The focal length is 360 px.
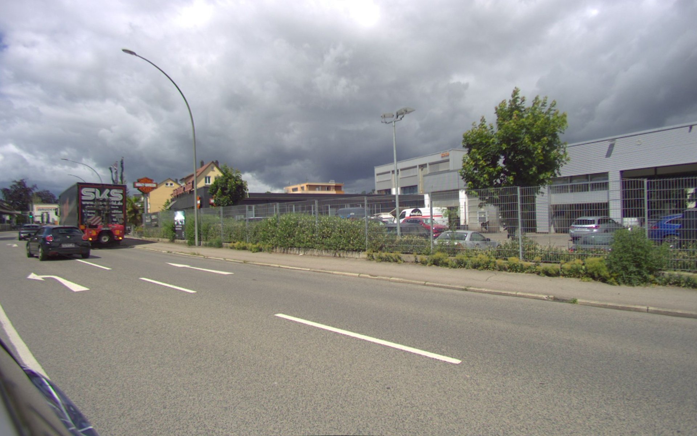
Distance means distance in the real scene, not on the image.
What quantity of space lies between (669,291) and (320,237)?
10165 mm

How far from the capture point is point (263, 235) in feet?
54.6

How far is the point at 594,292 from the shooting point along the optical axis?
696cm

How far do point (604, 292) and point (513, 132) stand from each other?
5.47 m

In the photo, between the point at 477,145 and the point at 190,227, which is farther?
the point at 190,227

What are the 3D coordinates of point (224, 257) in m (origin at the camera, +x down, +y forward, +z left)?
(1.68, 15.50, 5.06)

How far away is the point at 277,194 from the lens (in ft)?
154

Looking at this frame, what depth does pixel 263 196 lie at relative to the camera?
151 ft

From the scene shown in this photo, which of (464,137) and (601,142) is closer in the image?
(464,137)

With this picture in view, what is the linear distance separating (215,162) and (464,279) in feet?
218

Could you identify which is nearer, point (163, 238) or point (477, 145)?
point (477, 145)

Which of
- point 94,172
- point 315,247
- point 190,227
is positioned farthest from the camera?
point 94,172

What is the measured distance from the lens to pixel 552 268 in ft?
27.8

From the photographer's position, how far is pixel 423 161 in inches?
2411

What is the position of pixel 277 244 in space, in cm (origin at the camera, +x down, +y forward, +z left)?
(119, 1593, 289)

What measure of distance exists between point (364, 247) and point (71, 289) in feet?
27.0

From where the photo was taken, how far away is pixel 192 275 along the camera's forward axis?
10.4 meters

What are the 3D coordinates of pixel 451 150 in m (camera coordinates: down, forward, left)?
(-9.90, 56.25, -16.82)

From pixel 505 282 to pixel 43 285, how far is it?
35.9 feet

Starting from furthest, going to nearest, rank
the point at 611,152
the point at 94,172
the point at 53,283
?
the point at 94,172, the point at 611,152, the point at 53,283

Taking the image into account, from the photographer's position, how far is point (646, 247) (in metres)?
7.54

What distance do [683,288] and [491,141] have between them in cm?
594

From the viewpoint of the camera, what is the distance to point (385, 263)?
11.6m
